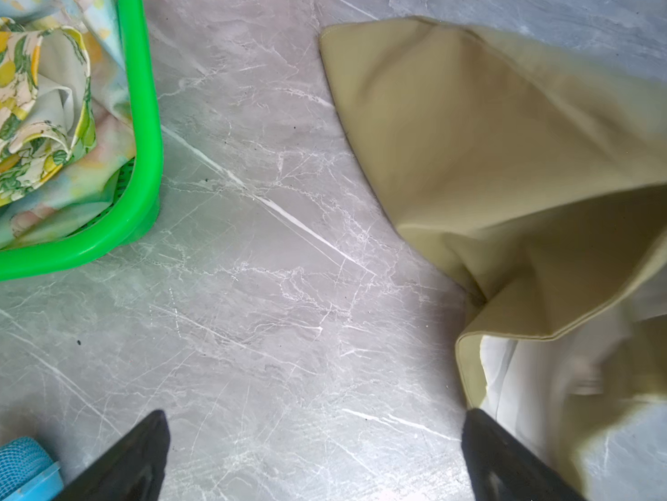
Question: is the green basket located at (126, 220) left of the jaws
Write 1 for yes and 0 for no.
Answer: 1

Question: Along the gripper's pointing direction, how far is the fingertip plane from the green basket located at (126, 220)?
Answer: Something like 4.2 inches.

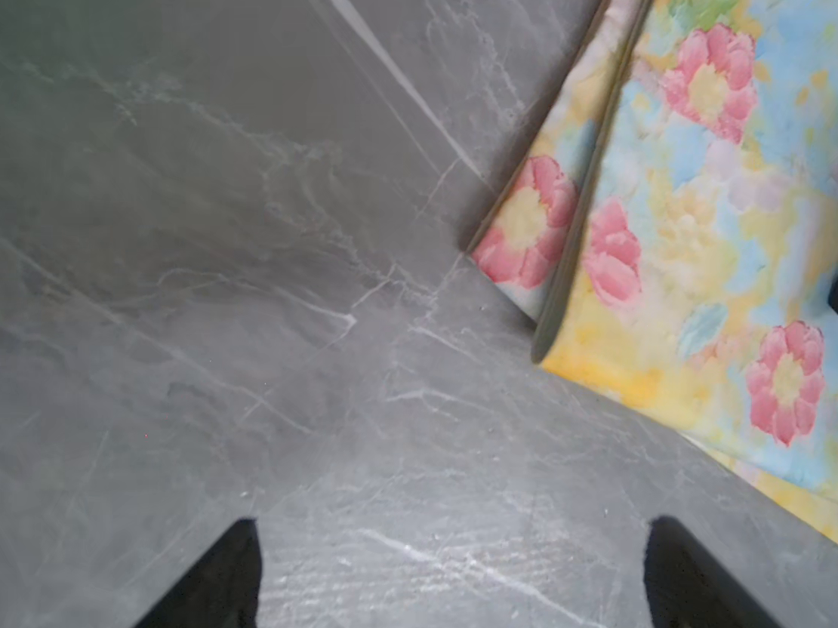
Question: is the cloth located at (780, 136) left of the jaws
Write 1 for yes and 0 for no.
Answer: 0

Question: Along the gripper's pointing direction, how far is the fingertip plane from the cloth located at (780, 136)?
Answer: Something like 6.0 inches.

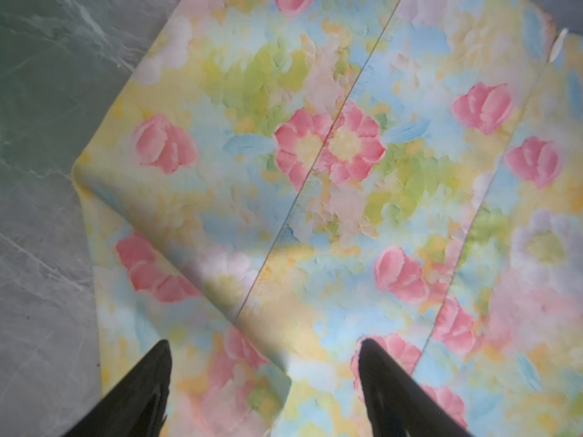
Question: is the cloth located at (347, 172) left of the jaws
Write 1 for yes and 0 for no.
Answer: 0

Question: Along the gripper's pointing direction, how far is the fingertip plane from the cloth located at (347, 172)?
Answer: Something like 3.5 inches.

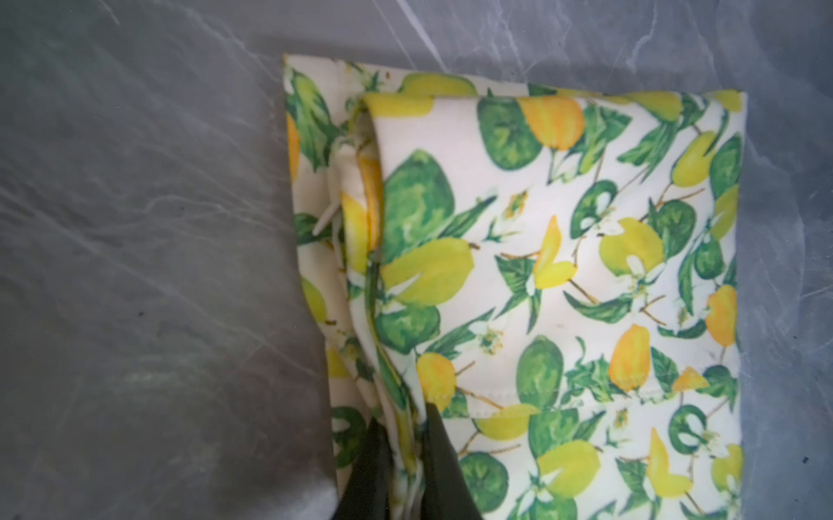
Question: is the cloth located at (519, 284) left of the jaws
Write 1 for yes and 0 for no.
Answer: 0

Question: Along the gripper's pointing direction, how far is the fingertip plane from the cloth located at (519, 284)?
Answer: Something like 0.7 inches.

